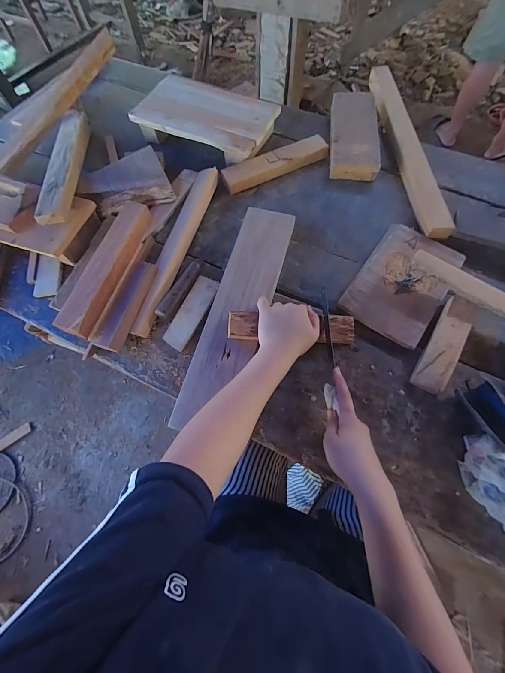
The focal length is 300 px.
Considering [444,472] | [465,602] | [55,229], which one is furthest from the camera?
[465,602]

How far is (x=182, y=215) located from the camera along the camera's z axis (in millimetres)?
637

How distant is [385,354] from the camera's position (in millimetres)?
531

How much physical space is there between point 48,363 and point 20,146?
901mm

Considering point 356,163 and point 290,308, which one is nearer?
point 290,308

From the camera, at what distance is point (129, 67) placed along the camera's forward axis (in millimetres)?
942

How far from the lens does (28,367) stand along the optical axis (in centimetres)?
131.6

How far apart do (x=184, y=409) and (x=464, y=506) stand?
0.44m

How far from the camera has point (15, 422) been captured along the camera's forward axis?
123.3 centimetres

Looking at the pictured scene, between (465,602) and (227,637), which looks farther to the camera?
(465,602)

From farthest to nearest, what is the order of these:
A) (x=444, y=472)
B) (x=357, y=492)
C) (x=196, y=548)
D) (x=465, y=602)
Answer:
(x=465, y=602)
(x=444, y=472)
(x=357, y=492)
(x=196, y=548)

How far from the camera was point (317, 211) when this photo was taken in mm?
650

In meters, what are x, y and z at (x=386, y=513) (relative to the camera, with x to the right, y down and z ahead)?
(0.164, 0.214, 0.373)

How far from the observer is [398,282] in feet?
1.83

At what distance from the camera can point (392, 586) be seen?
346mm

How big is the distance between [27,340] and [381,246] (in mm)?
1502

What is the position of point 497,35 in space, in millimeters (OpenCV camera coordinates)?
(1105, -1358, 1293)

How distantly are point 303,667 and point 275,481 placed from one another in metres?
0.39

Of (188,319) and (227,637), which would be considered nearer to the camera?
(227,637)

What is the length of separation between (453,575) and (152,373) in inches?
47.54

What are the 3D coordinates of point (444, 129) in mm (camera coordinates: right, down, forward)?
(1149, -1241, 1737)

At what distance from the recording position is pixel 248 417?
395 mm

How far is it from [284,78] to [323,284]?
65.72 inches
